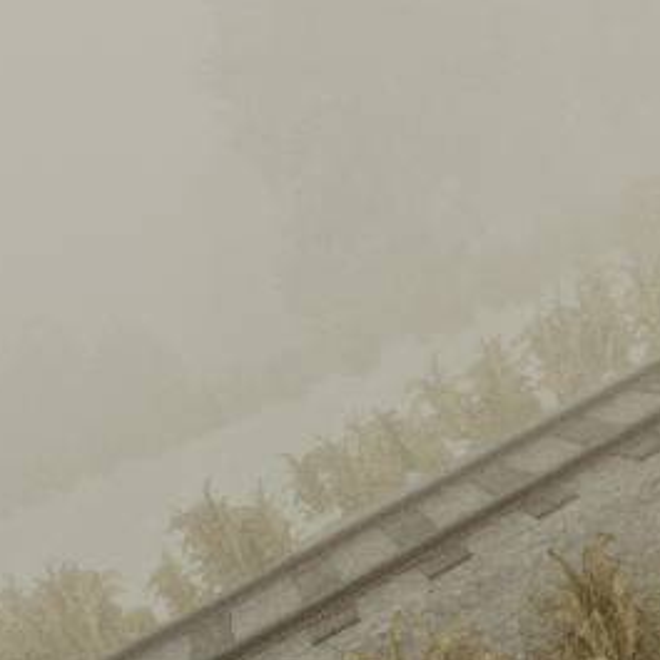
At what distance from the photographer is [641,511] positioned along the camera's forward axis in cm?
696

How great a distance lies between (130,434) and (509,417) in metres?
20.6

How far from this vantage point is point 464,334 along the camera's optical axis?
84.0 feet

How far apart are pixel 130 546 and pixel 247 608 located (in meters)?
11.8

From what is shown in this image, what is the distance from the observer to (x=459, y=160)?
98.1 feet

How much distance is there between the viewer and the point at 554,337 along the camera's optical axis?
1352 cm

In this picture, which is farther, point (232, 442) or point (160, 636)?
point (232, 442)

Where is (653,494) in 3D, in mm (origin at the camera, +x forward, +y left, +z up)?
(7115, -3076, -1564)

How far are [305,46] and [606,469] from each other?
24354 millimetres

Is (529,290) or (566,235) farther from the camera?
(566,235)

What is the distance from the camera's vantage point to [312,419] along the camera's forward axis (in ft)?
79.5

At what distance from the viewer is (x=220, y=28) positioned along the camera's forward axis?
31.6 metres

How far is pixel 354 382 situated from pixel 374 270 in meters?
7.01

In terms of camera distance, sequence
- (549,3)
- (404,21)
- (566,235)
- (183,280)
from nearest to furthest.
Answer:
(566,235)
(404,21)
(549,3)
(183,280)

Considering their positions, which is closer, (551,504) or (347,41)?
(551,504)

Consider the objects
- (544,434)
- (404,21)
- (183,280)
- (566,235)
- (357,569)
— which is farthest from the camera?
(183,280)

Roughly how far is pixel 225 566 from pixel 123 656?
8.55 ft

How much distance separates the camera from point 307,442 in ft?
70.9

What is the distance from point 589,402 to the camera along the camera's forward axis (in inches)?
380

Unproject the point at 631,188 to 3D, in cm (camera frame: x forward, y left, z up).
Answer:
(2783, -1076, 493)
